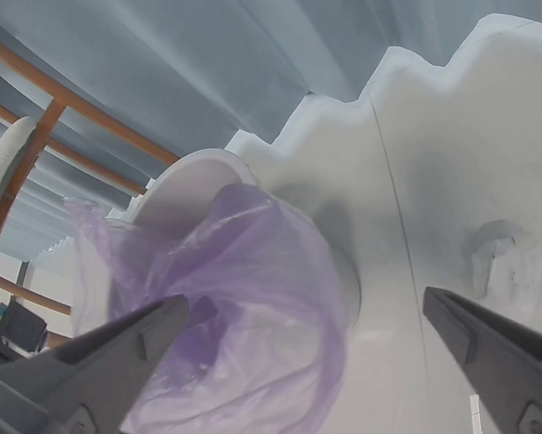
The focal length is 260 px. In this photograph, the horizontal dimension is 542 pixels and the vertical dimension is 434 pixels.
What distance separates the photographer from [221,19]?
1.080 ft

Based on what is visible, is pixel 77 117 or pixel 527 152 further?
pixel 77 117

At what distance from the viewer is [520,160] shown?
24.4 centimetres

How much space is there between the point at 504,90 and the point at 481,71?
0.171ft

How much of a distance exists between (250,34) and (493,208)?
1.441 feet

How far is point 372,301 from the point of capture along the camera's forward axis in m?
0.327

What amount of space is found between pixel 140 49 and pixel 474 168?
58.4 cm

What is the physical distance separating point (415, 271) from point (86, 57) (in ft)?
2.032

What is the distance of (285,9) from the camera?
29.4 cm

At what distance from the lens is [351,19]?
0.325 metres

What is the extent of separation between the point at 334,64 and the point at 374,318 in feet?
1.222

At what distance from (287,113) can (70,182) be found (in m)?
0.715

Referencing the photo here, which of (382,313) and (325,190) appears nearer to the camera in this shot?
(382,313)

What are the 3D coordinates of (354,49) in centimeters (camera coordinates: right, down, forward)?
(13.0, -26.7, 35.5)

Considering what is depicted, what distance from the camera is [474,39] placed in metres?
0.304

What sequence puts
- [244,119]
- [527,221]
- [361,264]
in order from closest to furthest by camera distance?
[527,221]
[361,264]
[244,119]

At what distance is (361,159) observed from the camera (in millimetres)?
400

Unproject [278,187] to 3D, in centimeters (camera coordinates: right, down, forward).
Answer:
(1.4, -5.5, 49.8)

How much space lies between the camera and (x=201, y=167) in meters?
0.260

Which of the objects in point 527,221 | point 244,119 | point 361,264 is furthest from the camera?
point 244,119

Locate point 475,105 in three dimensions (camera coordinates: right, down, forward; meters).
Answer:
(0.303, -0.156, 0.296)

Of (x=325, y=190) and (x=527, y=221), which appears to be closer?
(x=527, y=221)

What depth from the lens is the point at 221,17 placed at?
328 mm
